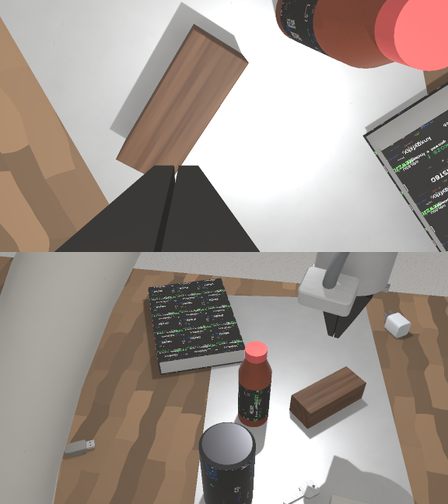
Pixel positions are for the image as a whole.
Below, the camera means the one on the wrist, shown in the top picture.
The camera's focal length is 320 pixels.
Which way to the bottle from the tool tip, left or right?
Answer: right
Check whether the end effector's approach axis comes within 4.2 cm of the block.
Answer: Yes.
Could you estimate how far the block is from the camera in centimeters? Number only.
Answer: 23
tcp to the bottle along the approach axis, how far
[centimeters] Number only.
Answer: 3
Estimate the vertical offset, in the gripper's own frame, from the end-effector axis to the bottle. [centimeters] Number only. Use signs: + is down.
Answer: -5
